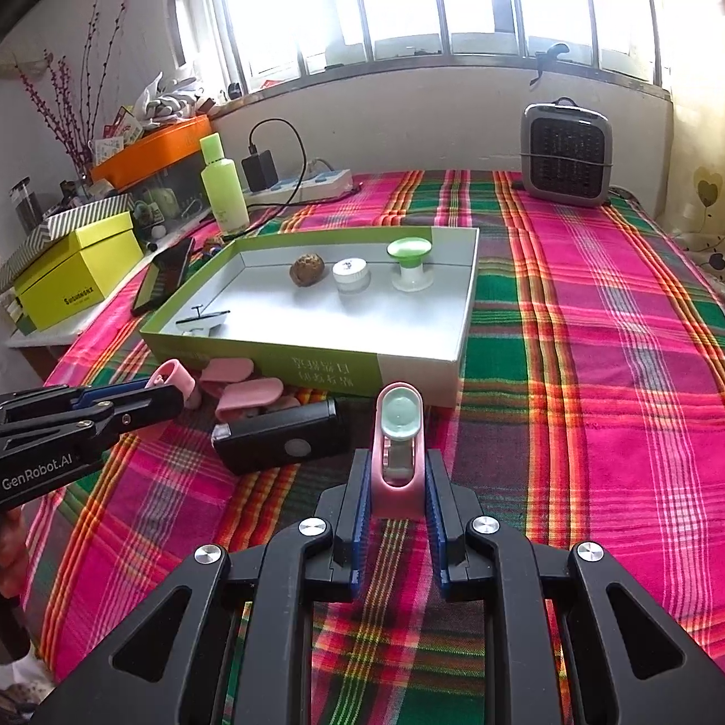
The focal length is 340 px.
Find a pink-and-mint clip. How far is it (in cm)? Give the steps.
Position in the image: (397, 449)
Opposite edges: (372, 451), (424, 451)
Span in pixels = 424 − 372 = 52 px
Physical span ≈ 1.8 cm
Depth = focal length × physical span ÷ span in pixels = 340 × 1.8 ÷ 52 = 11.8 cm
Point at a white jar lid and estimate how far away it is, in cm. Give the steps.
Position in the image: (351, 270)
Opposite edges: (334, 276), (367, 265)
Span in pixels = √((367 − 334)² + (276 − 265)²) = 35 px
Physical span ≈ 2.7 cm
Depth = focal length × physical span ÷ span in pixels = 340 × 2.7 ÷ 35 = 26.2 cm
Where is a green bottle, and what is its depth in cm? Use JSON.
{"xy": [221, 174], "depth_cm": 36.5}
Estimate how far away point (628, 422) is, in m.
0.15
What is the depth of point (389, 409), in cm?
12.5
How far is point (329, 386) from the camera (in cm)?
19.1
